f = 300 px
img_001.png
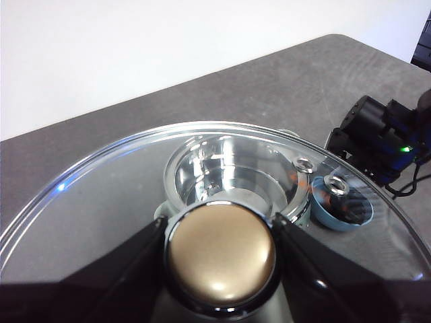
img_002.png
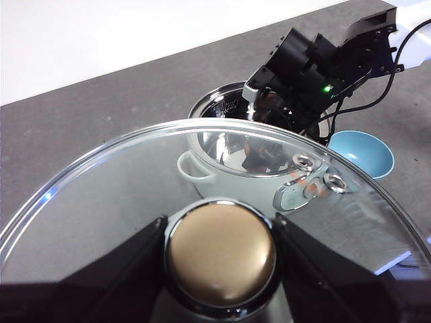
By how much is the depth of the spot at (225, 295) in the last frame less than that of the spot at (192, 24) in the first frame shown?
761 mm.
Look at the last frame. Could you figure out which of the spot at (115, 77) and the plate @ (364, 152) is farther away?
The spot at (115, 77).
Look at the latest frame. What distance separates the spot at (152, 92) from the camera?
804 mm.
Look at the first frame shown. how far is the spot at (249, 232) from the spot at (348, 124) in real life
379 mm.
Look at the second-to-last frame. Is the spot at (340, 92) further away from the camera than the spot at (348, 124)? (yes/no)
Yes.
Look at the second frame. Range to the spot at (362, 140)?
581 mm.
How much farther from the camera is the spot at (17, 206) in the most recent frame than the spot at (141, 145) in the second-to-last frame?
387 mm.
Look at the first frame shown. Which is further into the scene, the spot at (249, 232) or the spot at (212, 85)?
The spot at (212, 85).
